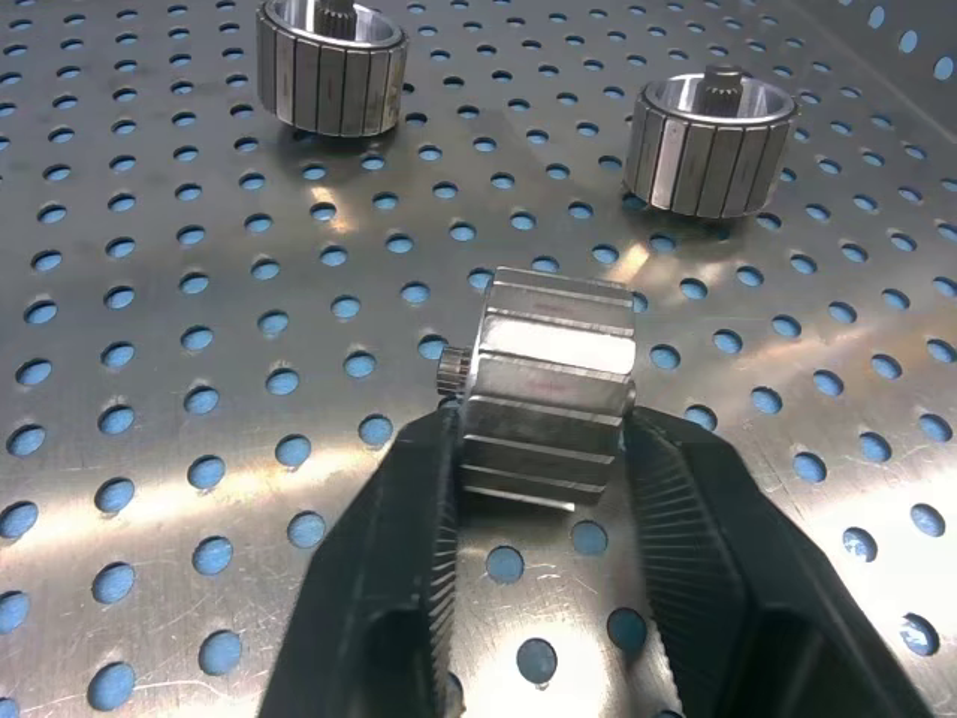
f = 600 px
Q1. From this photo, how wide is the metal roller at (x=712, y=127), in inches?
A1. 1.6

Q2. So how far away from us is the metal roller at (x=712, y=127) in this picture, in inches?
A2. 5.8

